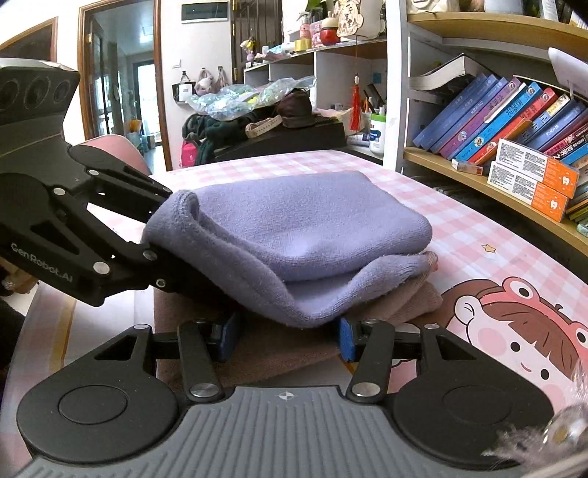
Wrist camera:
1. So how far away from us is the lavender cloth at 301,228 in this picture, in inches? Digits only.
7.2
2. Distance of the folded tan cloth at 279,346 from camera < 3.2 in? Return a boolean.
false
3. Pixel 381,449 — depth, in inches? Digits only.
1.4
4. how far apart the lavender cloth at 301,228 and the folded tan cloth at 279,346
Give it in inches. Digits only.
3.3
5. the camera and pixel 81,104 more than 200 in apart? Return a boolean.
false
6. Give the depth of pixel 450,289 relative to the camera. Give it in inches. Digits only.
8.0
7. Estimate depth: pixel 189,366. Give it in inches. Digits only.
2.6
8. How much distance separates the camera from pixel 136,57, in inches? Digits only.
89.4
